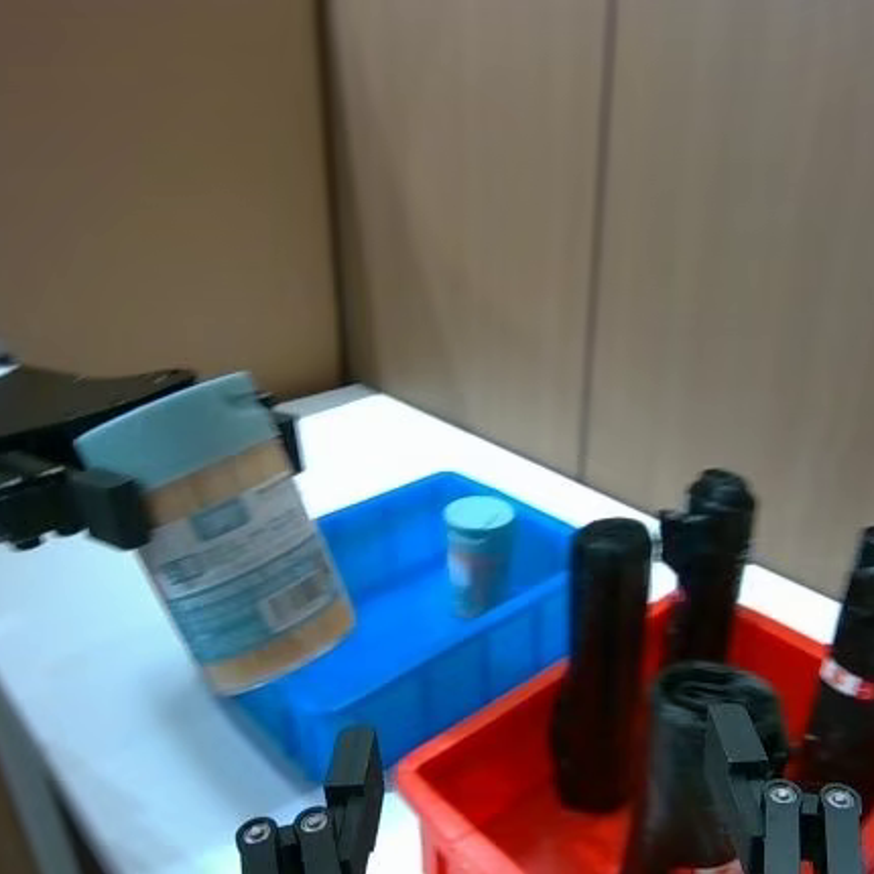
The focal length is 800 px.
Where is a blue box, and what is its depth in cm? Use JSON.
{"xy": [413, 669], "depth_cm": 43.1}
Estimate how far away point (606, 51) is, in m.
0.619
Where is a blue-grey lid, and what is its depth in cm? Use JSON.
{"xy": [177, 435], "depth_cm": 20.4}
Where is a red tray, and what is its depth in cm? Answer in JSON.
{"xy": [494, 746], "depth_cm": 40.4}
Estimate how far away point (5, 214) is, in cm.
69.6
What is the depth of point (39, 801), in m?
0.851
